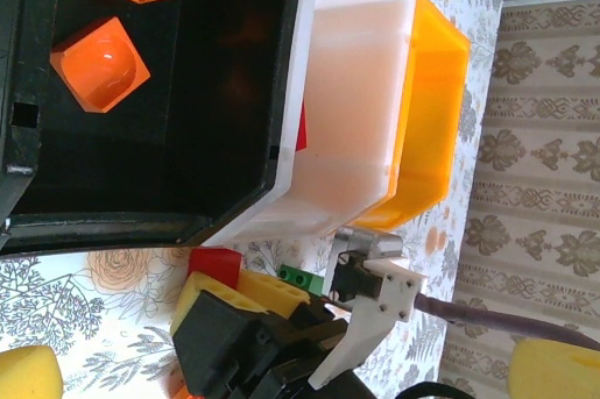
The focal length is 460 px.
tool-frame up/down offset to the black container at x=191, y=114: Up by 0.6cm.
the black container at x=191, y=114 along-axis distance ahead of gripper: 16.7cm.
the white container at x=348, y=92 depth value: 31.4cm.
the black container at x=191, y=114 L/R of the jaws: Left.
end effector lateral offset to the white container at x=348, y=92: Right by 4.8cm.
